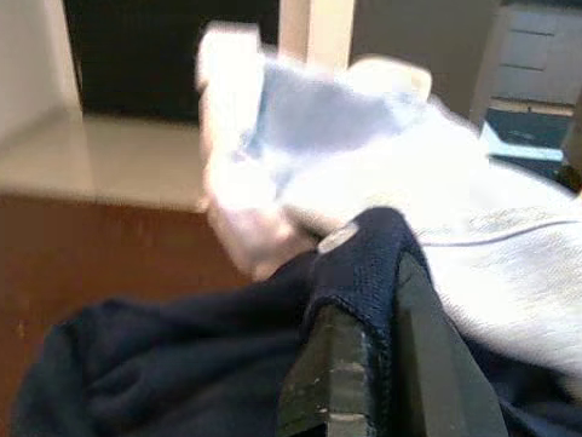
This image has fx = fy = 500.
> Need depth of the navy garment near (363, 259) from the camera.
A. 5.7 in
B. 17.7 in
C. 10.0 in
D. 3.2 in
D
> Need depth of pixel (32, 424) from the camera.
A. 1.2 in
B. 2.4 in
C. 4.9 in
C
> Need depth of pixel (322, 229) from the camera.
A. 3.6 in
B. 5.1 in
B
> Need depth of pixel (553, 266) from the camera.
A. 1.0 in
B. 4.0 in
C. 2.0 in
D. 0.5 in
B
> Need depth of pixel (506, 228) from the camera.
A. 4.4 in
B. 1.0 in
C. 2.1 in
A
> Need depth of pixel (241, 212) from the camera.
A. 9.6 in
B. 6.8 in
B
